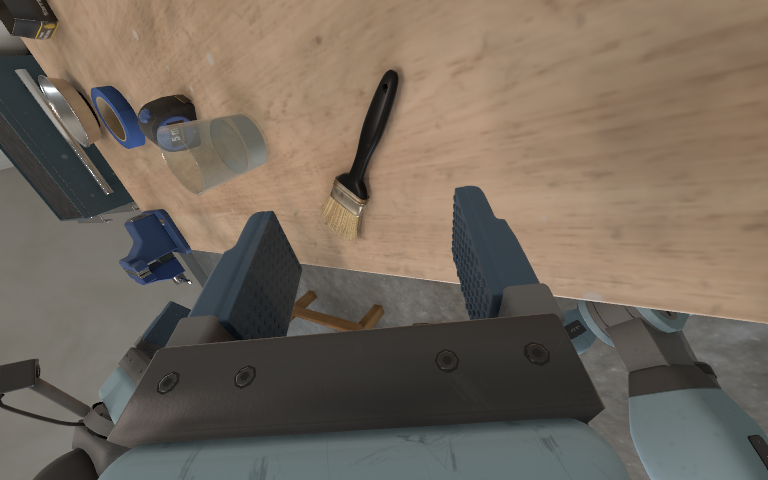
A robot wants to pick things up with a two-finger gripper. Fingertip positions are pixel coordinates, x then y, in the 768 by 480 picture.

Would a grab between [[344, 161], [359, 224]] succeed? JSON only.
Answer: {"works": false, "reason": "finger_hits_object"}

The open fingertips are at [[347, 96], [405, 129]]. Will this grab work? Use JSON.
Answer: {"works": false, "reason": "off_balance"}

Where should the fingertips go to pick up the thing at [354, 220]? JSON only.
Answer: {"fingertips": [[331, 176], [376, 207]]}

